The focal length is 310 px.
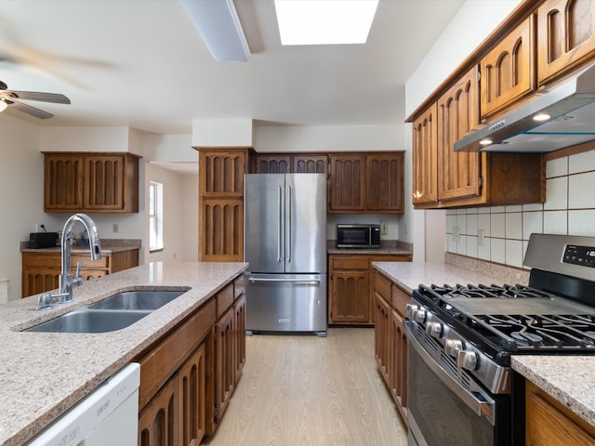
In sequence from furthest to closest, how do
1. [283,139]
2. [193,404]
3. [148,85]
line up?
[283,139]
[148,85]
[193,404]

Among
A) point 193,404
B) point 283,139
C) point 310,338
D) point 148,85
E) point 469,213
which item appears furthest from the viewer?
point 283,139

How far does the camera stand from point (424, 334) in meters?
1.35

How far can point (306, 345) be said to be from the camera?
10.3ft

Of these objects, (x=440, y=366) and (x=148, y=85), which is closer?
(x=440, y=366)

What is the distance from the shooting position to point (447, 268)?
2.25 metres

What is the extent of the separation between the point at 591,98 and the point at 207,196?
3349 mm

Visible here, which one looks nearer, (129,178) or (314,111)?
(314,111)

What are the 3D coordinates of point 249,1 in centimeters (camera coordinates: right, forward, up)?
(-26, 170, 121)

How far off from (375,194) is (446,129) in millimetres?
2017

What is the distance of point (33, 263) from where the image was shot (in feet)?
12.4

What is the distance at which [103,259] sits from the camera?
3.74 m

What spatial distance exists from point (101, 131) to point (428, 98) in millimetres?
3944

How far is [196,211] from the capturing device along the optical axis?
6836 mm

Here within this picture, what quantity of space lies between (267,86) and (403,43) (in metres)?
1.19

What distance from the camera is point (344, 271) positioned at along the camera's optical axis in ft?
11.8

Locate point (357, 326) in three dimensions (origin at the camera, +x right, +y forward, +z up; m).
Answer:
(0.70, 3.64, -1.21)

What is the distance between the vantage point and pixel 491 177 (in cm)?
155

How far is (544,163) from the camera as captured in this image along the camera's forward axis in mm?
1571

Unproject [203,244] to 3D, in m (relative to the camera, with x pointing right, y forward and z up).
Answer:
(-1.10, 3.64, -0.25)

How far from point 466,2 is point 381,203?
95.6 inches

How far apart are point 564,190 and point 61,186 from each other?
508 centimetres
